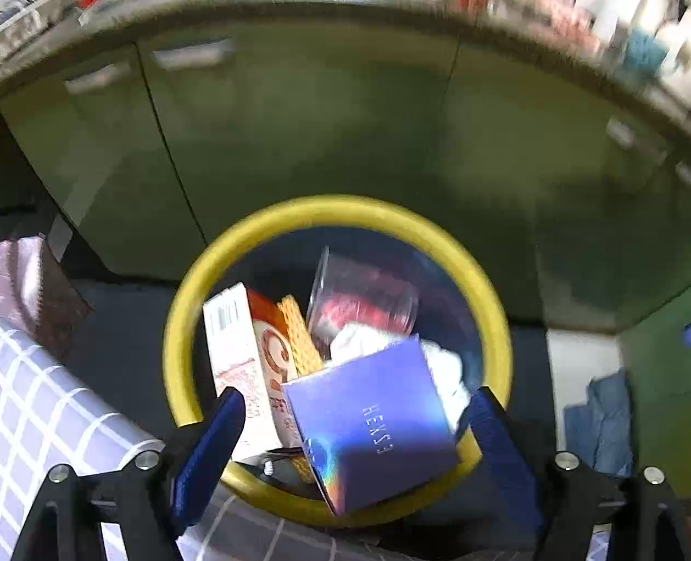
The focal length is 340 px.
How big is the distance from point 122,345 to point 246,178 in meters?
0.705

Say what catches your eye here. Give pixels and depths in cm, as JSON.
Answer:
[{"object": "full yellow-rimmed bin", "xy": [338, 212], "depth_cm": 25.8}]

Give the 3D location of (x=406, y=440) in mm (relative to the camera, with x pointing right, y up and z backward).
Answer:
(30, -80, -154)

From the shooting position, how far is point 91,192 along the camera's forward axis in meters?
0.546

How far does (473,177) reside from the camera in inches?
18.42

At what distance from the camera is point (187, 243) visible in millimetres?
701

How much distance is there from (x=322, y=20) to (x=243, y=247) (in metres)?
0.269

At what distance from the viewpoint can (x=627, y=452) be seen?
0.714 meters

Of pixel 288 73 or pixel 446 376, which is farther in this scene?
pixel 288 73

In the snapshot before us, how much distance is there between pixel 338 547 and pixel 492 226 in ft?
1.818

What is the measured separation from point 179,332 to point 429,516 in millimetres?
784

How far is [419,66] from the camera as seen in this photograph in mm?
327

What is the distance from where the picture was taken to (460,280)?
24.4 centimetres

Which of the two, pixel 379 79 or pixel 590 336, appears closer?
pixel 379 79

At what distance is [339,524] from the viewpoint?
0.152 meters

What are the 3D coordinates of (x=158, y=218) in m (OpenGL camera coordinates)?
(-0.392, 0.137, -0.624)

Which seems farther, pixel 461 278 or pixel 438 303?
pixel 438 303

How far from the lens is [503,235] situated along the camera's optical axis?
57.0 centimetres
